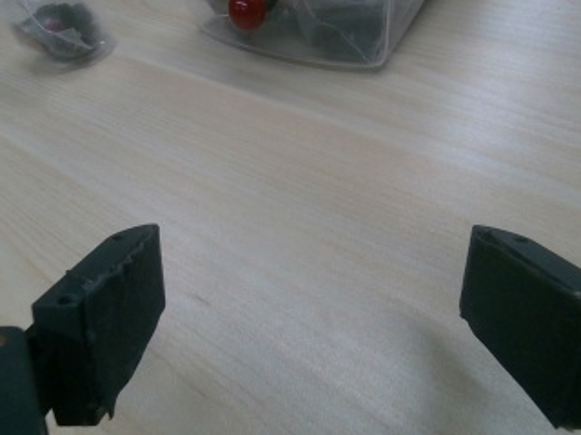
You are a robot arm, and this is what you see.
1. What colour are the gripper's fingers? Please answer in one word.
Black
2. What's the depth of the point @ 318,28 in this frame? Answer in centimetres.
18.3 centimetres
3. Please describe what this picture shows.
The picture shows two dark gripper fingers above a light wood-grain surface, with transparent containers or packaging holding various items at the top edge.
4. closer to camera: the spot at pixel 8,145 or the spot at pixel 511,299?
The spot at pixel 511,299
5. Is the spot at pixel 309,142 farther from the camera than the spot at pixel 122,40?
No
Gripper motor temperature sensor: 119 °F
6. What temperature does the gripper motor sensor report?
119 °F
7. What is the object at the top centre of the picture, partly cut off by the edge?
A clear plastic container or package
